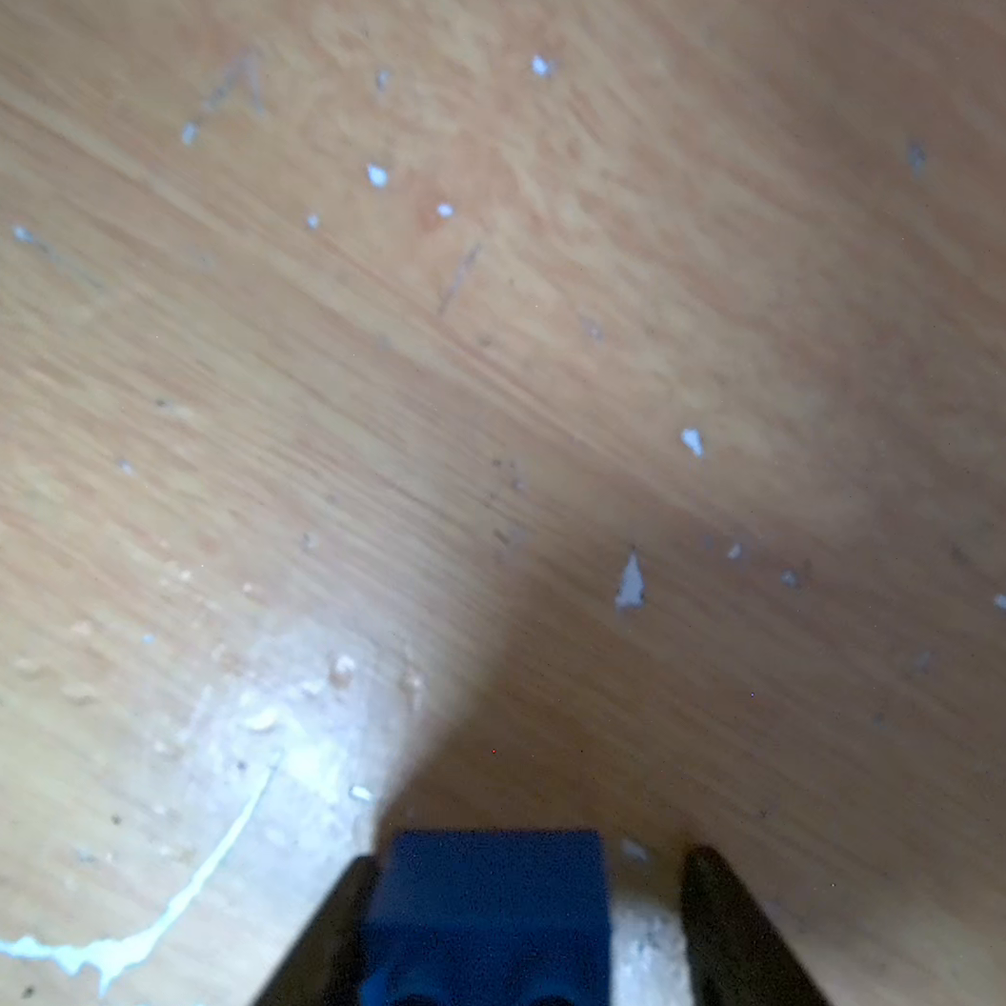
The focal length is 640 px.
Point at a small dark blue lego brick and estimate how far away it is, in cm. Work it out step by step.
Location: (483, 990)
Endpoints: (365, 965), (609, 965)
Span in pixels = 609 - 365 = 244 px
Physical span ≈ 2.7 cm
Distance = focal length × physical span / span in pixels = 640 × 2.7 / 244 = 7.1 cm
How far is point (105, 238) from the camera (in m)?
0.087
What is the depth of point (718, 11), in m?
0.082
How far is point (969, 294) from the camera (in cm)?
8.5
